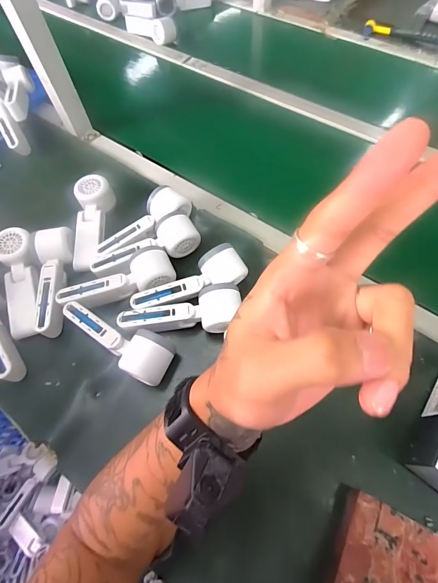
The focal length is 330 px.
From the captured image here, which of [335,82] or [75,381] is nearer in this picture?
[75,381]

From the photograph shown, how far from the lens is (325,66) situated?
0.89 metres

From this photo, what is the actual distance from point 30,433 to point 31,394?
46 mm

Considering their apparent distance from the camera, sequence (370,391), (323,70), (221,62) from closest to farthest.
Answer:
(370,391) → (323,70) → (221,62)

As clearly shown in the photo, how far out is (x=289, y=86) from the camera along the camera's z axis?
100.5 centimetres

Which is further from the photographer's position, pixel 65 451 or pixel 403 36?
pixel 403 36

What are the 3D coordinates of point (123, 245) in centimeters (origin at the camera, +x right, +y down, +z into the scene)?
(-14.9, -7.7, 51.6)

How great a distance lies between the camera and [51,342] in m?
0.49

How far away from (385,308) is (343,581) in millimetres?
319

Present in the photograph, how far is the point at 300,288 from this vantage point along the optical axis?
0.545 ft

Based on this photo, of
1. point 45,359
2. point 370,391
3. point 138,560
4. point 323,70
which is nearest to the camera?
point 370,391

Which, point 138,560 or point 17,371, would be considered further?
point 17,371

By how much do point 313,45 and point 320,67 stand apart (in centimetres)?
6.2

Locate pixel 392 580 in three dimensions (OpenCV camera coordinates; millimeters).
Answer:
(161, 262, 341)

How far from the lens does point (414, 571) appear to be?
1.127ft

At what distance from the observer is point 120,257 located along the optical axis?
50.7 centimetres

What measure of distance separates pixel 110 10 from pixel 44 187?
0.61 metres

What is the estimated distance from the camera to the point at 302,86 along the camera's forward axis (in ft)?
3.22

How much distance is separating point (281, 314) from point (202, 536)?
34.3 centimetres

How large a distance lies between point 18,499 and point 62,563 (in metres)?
0.72

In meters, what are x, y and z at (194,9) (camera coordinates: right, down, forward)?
(-0.075, -0.858, 0.901)

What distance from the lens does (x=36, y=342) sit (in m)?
0.49

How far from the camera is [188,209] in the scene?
54.5 cm
